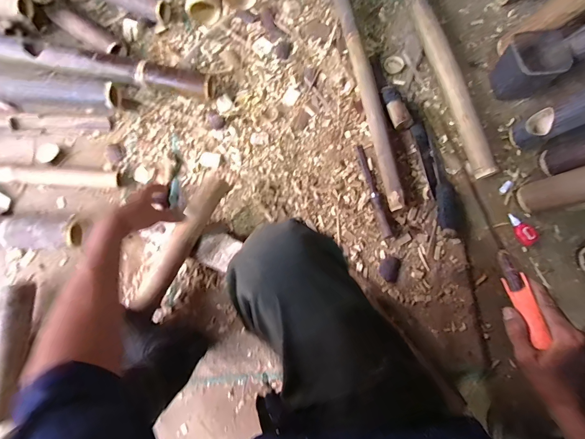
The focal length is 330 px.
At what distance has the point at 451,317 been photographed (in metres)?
0.698

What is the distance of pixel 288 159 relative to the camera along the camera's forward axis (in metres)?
0.787

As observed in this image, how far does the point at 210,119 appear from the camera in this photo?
799 millimetres

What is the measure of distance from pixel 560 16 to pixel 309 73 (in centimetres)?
57.1

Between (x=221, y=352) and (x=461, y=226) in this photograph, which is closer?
(x=221, y=352)

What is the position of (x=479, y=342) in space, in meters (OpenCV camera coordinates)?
(0.391, 0.256, 0.685)

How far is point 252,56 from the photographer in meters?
0.845

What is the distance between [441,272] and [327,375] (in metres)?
0.473

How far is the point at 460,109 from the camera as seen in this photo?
0.777 metres

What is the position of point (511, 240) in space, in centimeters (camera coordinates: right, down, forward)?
(49.9, 4.7, 74.5)

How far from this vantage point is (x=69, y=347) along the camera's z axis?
12.47 inches

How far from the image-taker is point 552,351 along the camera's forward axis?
1.322 feet

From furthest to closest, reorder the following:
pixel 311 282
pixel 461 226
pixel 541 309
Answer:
pixel 461 226
pixel 541 309
pixel 311 282

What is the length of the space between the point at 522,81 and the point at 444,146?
29.9 cm

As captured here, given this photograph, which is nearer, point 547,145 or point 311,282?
point 311,282

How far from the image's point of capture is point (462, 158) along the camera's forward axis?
2.594ft

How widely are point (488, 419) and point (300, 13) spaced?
41.25 inches

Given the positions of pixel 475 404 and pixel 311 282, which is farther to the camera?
pixel 475 404

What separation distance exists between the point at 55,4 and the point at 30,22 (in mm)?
75

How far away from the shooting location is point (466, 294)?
2.338 feet

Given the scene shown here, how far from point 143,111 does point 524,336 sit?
2.879 ft

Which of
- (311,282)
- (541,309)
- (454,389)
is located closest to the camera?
(311,282)

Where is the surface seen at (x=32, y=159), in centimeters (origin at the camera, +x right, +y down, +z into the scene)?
(-60.3, -13.8, 75.9)
